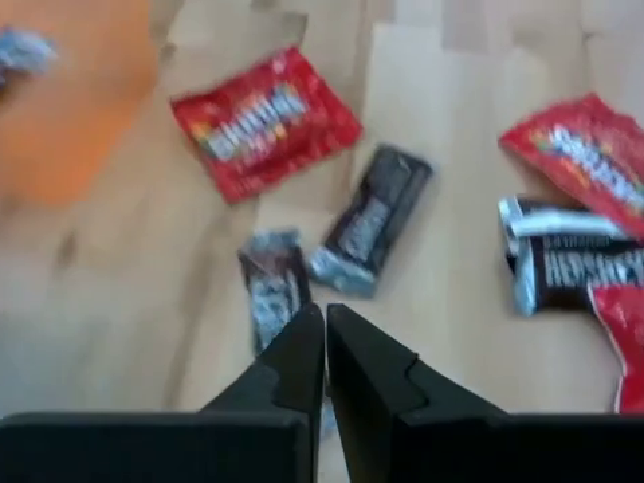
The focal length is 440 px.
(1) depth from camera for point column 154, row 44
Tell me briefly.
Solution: Somewhere near 27.0 centimetres.
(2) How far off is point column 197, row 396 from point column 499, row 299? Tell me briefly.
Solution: My estimate is 13.4 centimetres.
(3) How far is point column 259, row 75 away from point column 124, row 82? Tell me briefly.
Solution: Approximately 8.0 centimetres.
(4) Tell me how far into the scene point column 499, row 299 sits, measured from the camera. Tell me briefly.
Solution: 19.6 centimetres from the camera.
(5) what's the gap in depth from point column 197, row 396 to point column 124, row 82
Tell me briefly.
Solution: Around 7.5 centimetres, I think.
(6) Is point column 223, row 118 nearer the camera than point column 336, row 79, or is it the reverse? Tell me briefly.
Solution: Point column 223, row 118 is closer.
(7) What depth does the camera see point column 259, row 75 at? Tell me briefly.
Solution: It's roughly 24.1 centimetres from the lens.
